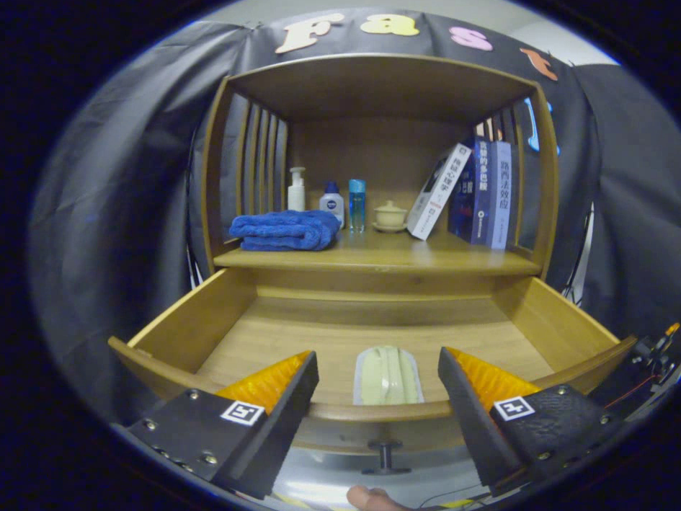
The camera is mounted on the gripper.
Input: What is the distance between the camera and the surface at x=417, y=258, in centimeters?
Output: 34.3
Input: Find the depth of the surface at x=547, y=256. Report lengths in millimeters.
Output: 257
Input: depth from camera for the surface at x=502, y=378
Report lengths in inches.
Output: 3.1
